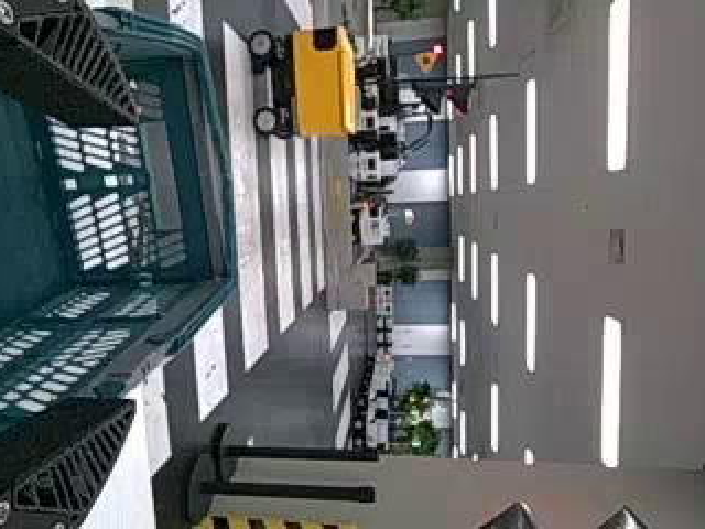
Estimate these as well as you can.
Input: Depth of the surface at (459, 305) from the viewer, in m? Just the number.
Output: 12.93
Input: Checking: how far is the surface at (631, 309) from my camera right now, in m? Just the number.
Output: 3.63
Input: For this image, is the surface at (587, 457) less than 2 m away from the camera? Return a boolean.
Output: false
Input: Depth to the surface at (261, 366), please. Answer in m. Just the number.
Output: 3.47
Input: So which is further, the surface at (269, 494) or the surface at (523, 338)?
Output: surface at (523, 338)
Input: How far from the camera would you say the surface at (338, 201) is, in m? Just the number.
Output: 7.24
